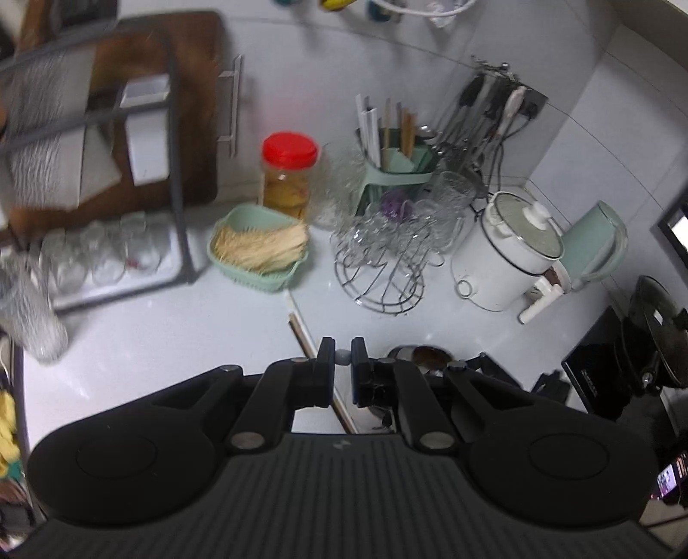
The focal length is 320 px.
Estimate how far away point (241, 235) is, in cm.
47.8
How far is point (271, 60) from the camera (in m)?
0.40
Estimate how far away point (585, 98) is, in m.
0.74
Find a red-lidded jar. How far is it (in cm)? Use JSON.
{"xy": [290, 154], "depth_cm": 46.2}
